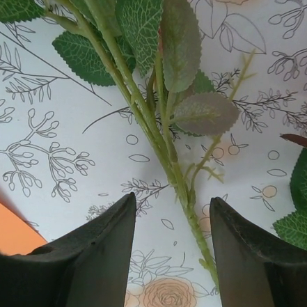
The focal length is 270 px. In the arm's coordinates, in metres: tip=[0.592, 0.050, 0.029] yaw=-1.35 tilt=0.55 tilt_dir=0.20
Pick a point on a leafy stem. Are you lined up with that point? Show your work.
Leafy stem: pixel (177, 174)
Going straight down, the gripper lands at: (172, 192)
Gap right in the image ≈ 0.003 m
Gap up in the image ≈ 0.013 m
Image right, in the arm's axes = (cos(yaw), sin(yaw)) = (cos(-1.35), sin(-1.35)) = (0.219, -0.976)
Image up, in the arm's axes = (-sin(yaw), cos(yaw)) = (0.976, 0.219)
Move = gap right × image right + gap up × image up = 0.003 × (0.219, -0.976) + 0.013 × (0.976, 0.219) = (0.013, 0.000) m
New position = tip + move = (0.592, 0.050) + (0.013, 0.000) = (0.605, 0.050) m
Distance to move = √(0.013² + 0.000²) = 0.013 m
Lined up (within 0.02 m)? 0.013 < 0.02, so yes
